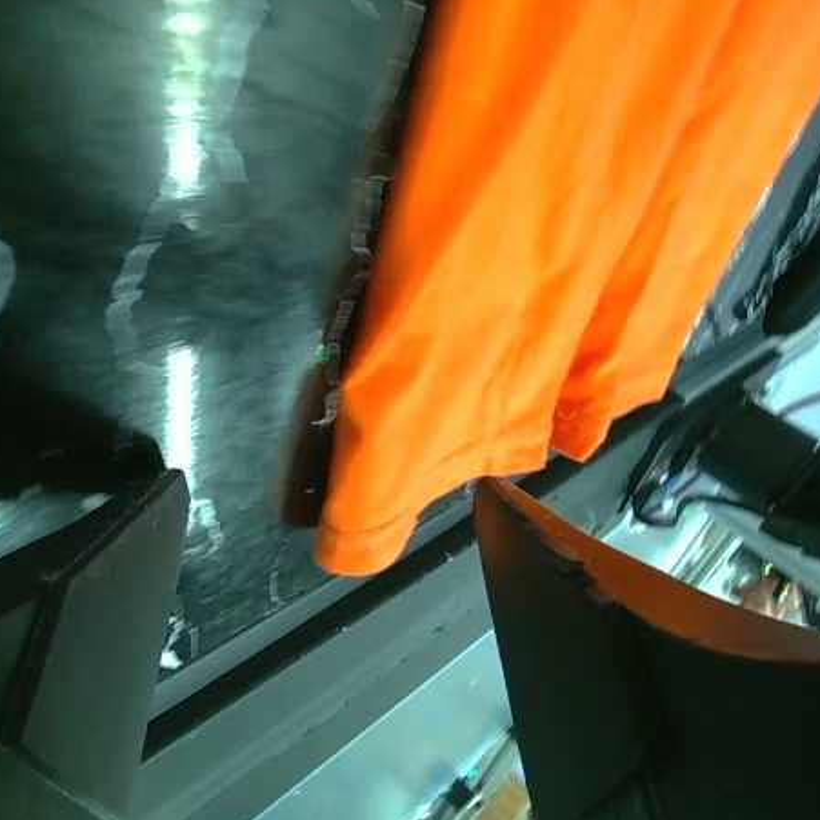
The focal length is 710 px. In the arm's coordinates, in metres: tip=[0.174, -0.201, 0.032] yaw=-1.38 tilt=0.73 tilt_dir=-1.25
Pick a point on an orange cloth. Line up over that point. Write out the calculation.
Orange cloth: at (613, 104)
Spot straight below the gripper: (258, 423)
Gap right in the image ≈ 0.100 m
Gap up in the image ≈ 0.051 m
Image right, in the arm's axes = (cos(yaw), sin(yaw)) = (cos(-1.38), sin(-1.38)) = (0.190, -0.982)
Image up, in the arm's axes = (-sin(yaw), cos(yaw)) = (0.982, 0.190)
Move = gap right × image right + gap up × image up = 0.100 × (0.190, -0.982) + 0.051 × (0.982, 0.190) = (0.069, -0.089) m
Goal = tip + move = (0.174, -0.201) + (0.069, -0.089) = (0.243, -0.290) m
Length of the move = √(0.069² + (-0.089)²) = 0.113 m
Lined up before the move (within 0.02 m)? 0.113 ≥ 0.02, so no
